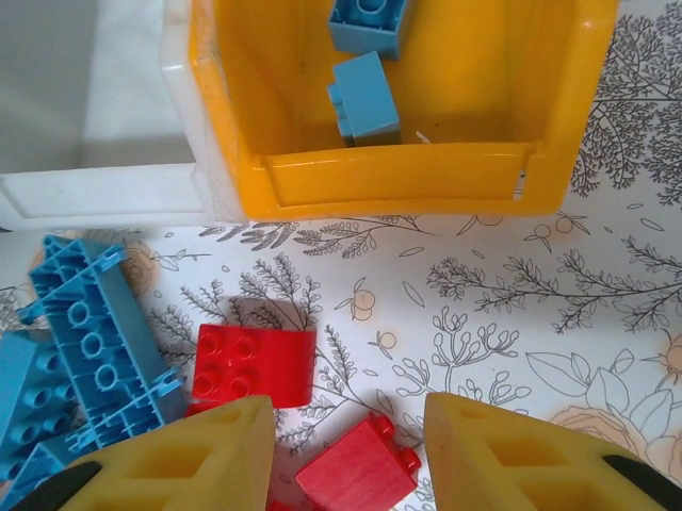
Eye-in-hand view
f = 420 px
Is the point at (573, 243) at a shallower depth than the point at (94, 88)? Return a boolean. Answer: true
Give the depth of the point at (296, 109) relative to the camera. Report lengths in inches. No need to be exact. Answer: 8 in
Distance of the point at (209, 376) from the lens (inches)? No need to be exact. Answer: 7 in
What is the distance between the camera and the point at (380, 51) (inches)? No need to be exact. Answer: 7 in
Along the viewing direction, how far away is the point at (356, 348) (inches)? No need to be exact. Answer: 7 in
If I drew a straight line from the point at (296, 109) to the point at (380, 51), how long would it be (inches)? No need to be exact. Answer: 2 in
